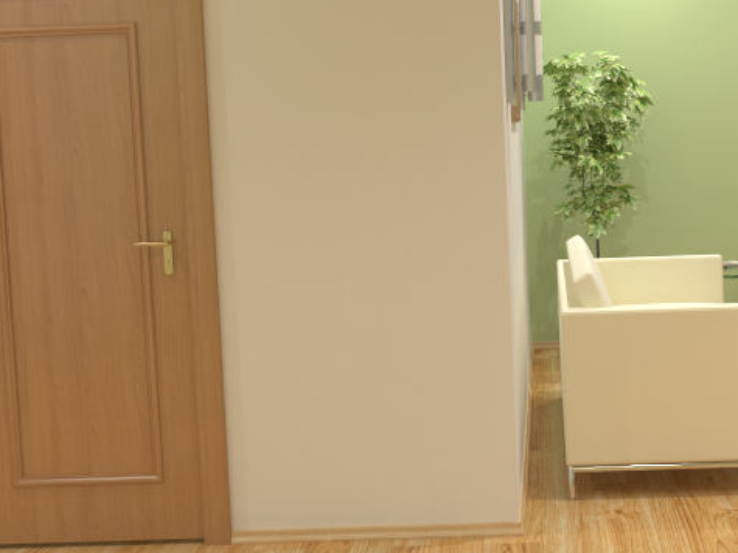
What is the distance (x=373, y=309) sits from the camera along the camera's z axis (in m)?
4.92

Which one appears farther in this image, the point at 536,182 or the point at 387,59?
the point at 536,182

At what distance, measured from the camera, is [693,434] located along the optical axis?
524 centimetres

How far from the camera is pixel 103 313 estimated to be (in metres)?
5.05

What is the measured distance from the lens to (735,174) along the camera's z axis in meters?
8.69

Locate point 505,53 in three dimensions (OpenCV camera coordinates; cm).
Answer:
(52, -85, 518)

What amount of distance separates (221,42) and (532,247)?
14.3 ft

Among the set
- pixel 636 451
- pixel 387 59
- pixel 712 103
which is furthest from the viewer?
pixel 712 103

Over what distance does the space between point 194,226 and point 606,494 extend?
6.28 feet

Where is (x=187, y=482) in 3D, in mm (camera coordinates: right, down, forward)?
(-647, 740, 5082)

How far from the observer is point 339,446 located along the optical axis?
16.4 ft

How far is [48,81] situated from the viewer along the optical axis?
4983 millimetres

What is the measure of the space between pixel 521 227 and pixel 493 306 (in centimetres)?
232

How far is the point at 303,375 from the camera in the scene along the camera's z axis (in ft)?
16.3

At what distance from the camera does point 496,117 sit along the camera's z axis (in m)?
4.79

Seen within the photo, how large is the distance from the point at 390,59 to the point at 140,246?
1.11m

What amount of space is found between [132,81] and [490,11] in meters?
1.28

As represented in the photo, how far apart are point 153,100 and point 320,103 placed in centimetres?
59

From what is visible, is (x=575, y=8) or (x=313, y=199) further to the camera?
(x=575, y=8)

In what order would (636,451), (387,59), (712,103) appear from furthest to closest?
(712,103) > (636,451) > (387,59)

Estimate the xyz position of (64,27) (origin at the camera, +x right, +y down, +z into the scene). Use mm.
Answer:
(-1056, -873, 4947)

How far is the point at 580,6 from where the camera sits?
8698 millimetres
